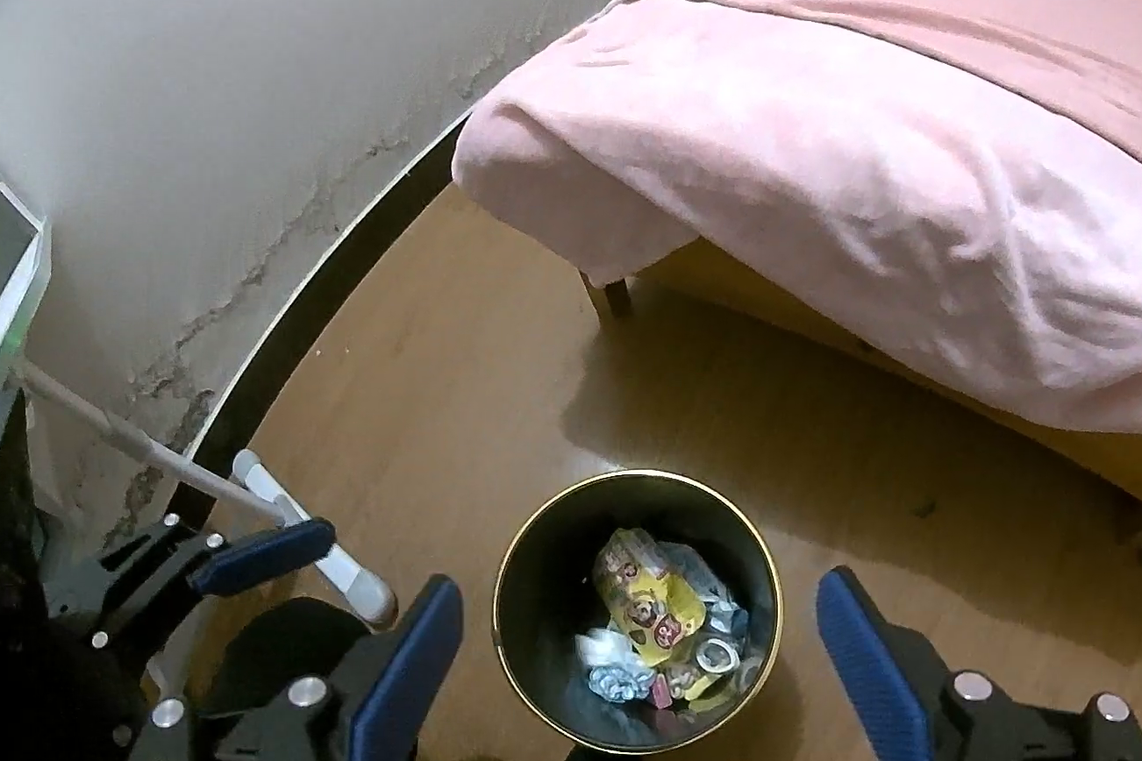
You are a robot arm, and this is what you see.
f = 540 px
Suppose the white mop-like handle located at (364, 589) gets flicked horizontally so it leaves the picture as soon as possible. Does it go left or right?
a. right
b. left
b
To move the white mop-like handle closer to the middle of the picture, which way would it have to go, left or right?
a. left
b. right
b
